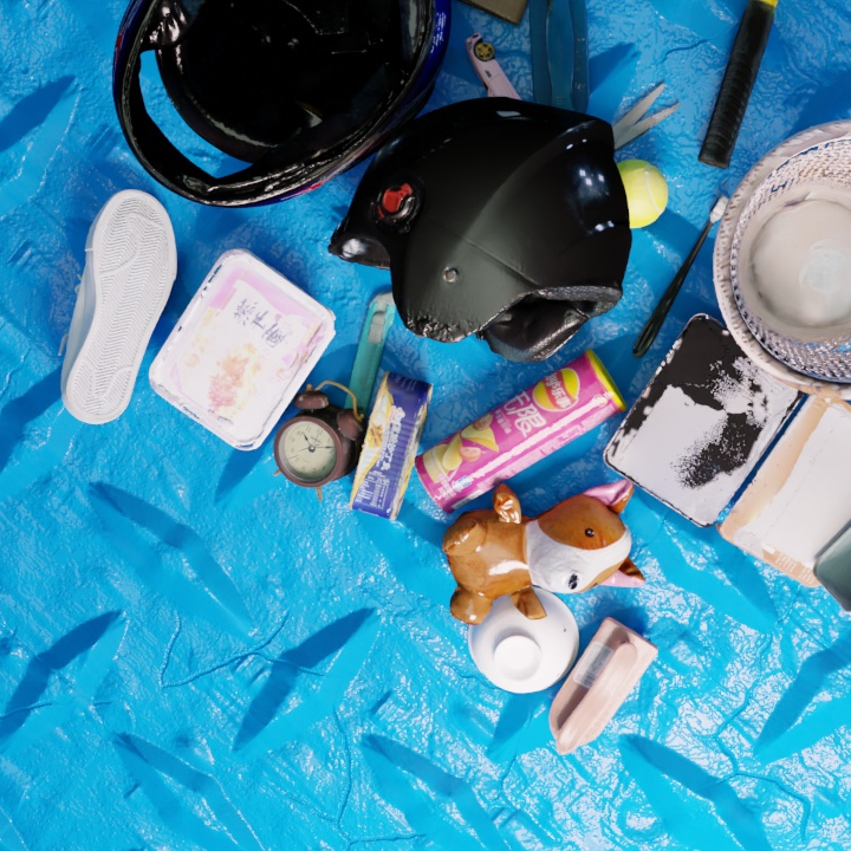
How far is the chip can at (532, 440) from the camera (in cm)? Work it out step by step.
Opposite edges: (424, 487), (610, 376)
Real size across the view: about 21.6 cm
Size in pixels = sqrt((610 - 424)^2 + (487 - 376)^2) = 217 px
Focal length: about 1080 px
Distance = focal length * real size / size in pixels = 1080 * 21.6 / 217 = 107.5 cm
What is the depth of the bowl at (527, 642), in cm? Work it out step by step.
Opposite edges: (467, 640), (579, 640)
Real size across the view: about 11.6 cm
Size in pixels = 579 - 467 = 112 px
Distance = focal length * real size / size in pixels = 1080 * 11.6 / 112 = 111.9 cm
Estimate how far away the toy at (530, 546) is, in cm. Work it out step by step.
Opposite edges: (441, 546), (631, 546)
Real size across the view: about 18.8 cm
Size in pixels = 631 - 441 = 190 px
Distance = focal length * real size / size in pixels = 1080 * 18.8 / 190 = 106.9 cm
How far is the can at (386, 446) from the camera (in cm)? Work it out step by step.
Opposite edges: (408, 377), (373, 514)
Real size across the view: about 14.4 cm
Size in pixels = sqrt((408 - 373)^2 + (514 - 377)^2) = 141 px
Distance = focal length * real size / size in pixels = 1080 * 14.4 / 141 = 110.3 cm
